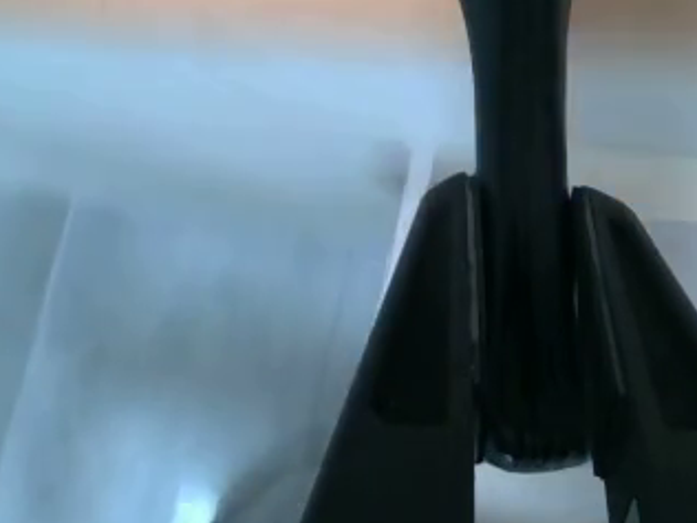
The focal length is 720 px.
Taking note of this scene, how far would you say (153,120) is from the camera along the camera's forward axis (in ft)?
1.601

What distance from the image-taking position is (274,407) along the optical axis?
3.922 ft

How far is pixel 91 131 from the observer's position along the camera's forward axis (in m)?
0.569

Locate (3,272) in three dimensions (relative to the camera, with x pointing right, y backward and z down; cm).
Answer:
(-55.4, -129.1, 1.5)

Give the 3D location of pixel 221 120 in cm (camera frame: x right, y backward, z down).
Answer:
(-7.4, -44.8, -8.5)

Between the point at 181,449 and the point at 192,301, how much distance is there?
24.4 cm

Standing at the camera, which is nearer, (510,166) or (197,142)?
(510,166)

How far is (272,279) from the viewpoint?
1222 mm

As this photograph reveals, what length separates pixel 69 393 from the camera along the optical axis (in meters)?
1.389

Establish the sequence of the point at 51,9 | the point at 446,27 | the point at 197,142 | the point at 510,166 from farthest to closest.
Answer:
the point at 197,142 > the point at 51,9 > the point at 446,27 > the point at 510,166

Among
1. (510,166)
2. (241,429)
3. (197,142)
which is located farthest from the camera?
(241,429)

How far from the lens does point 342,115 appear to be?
0.386m

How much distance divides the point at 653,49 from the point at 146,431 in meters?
1.222

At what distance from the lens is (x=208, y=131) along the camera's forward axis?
19.01 inches

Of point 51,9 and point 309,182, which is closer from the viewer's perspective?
point 51,9

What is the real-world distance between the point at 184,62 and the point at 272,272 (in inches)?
35.10

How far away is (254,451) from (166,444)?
174 mm

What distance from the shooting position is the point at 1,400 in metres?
1.332

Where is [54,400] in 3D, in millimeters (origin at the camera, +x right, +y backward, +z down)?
(-514, -1403, 245)

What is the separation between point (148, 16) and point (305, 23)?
0.236 ft

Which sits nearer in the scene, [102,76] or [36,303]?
[102,76]

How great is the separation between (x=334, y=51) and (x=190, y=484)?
3.619 feet

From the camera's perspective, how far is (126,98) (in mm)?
438
